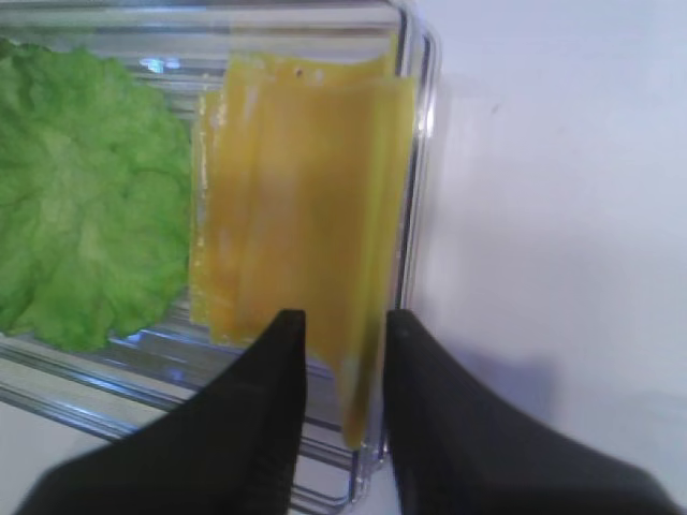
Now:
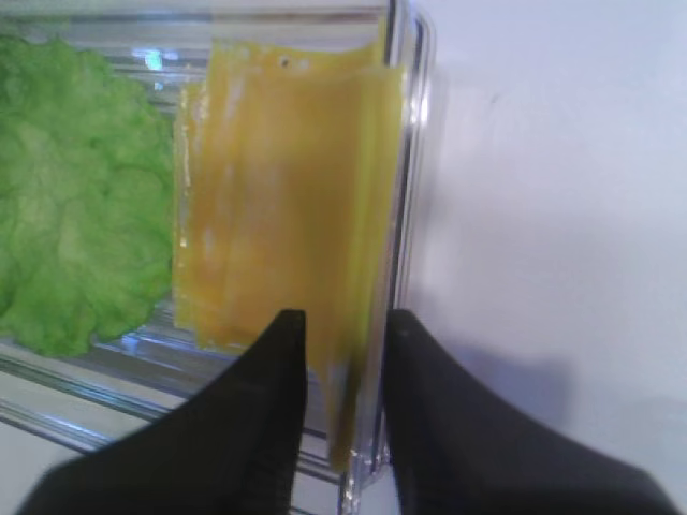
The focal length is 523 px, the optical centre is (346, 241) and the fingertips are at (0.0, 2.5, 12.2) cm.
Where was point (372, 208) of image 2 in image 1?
[384, 209]
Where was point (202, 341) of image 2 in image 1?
[217, 336]
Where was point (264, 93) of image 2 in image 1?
[279, 102]
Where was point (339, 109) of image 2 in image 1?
[352, 117]
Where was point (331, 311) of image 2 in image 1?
[343, 309]
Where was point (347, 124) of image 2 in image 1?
[360, 131]
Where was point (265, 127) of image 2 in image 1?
[280, 133]
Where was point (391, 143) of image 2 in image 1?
[402, 149]
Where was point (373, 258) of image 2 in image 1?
[384, 255]
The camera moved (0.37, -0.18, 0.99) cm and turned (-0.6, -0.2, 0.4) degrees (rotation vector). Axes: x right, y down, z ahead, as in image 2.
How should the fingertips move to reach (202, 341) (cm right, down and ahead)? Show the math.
In image 1: (217, 336)
Lens distortion: small
Without the rotation = (217, 336) rotated by (0.6, 0.2, -0.4) degrees = (220, 331)
Shift in x = 220 - 202 = 18 px
Pixels from centre = 220 - 346 = -126 px
Depth = (focal length * move right - pixels from centre * move ahead) / shift = (523 * 0.37 - (-126) * 0.99) / 18 = (193.51 - (-124.74)) / 18 = 318.25 / 18 = 17.7 cm
Right of the camera = (x - centre x) * depth / focal length = (202 - 346) * 17.7 / 523 = -4.9 cm
Down from the camera = (y - centre y) * depth / focal length = (341 - 241) * 17.7 / 523 = 3.4 cm
Offset = (right, down, depth) - fingertips = (-4.9, 3.4, 17.7) - (0.0, 2.5, 12.2) = (-4.9, 0.9, 5.5) cm
Is that point where the fingertips would close? no
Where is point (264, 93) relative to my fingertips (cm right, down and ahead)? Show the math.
In image 1: (279, 102)
Lens distortion: small
Without the rotation = (279, 102) rotated by (0.6, 0.2, -0.4) degrees = (280, 97)
Shift in x = 280 - 264 = 16 px
Pixels from centre = 280 - 346 = -66 px
Depth = (focal length * move right - pixels from centre * move ahead) / shift = (523 * 0.37 - (-66) * 0.99) / 16 = (193.51 - (-65.34)) / 16 = 258.85 / 16 = 16.2 cm
Right of the camera = (x - centre x) * depth / focal length = (264 - 346) * 16.2 / 523 = -2.5 cm
Down from the camera = (y - centre y) * depth / focal length = (93 - 241) * 16.2 / 523 = -4.6 cm
Offset = (right, down, depth) - fingertips = (-2.5, -4.6, 16.2) - (0.0, 2.5, 12.2) = (-2.5, -7.1, 4.0) cm
Is that point where the fingertips would close? no
